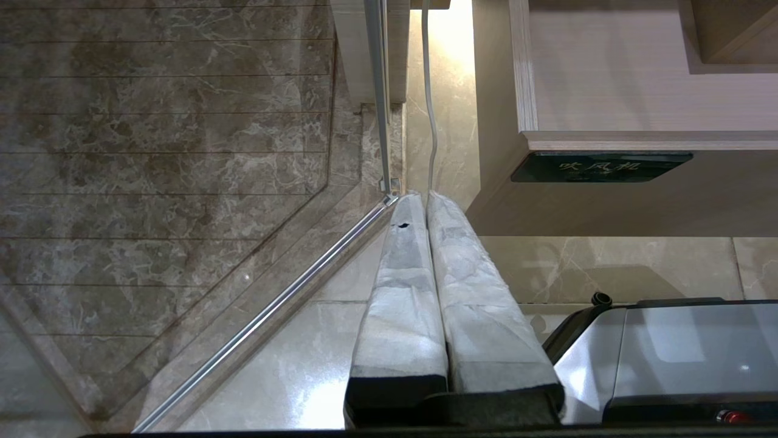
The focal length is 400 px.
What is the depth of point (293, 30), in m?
0.735
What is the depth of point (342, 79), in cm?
70.6
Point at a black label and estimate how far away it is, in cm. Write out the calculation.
Location: (598, 166)
Edge pixels: (516, 167), (676, 167)
Size in pixels = 676 - 516 = 160 px
Real size ≈ 10.3 cm
Depth = focal length * real size / size in pixels = 400 * 10.3 / 160 = 25.8 cm
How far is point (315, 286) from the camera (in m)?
0.620
